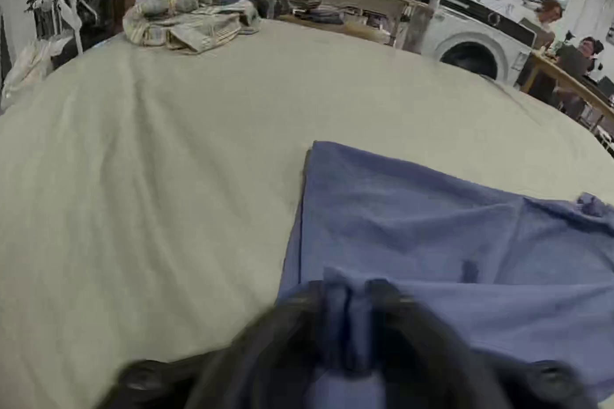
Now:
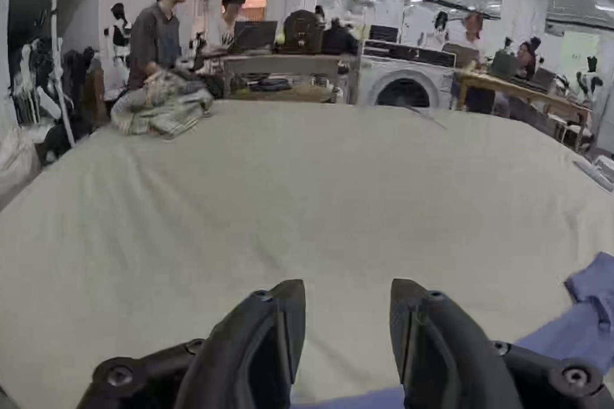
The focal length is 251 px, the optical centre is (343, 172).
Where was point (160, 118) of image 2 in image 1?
[185, 28]
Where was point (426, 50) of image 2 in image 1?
[507, 19]
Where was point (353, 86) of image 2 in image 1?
[417, 36]
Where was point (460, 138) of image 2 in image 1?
[547, 133]
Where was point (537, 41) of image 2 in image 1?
[599, 46]
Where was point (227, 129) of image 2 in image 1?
[274, 53]
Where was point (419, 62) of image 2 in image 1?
[497, 29]
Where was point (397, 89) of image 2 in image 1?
[461, 51]
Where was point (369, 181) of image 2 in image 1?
[481, 174]
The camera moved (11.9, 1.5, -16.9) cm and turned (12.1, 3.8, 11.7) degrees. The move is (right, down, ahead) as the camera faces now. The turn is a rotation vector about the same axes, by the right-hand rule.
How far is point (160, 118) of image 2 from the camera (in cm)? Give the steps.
In image 1: (185, 28)
Lens distortion: too large to triangulate
Depth ≈ 59.9 cm
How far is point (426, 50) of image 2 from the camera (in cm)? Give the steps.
In image 1: (507, 19)
Lens distortion: too large to triangulate
Depth ≈ 130.7 cm
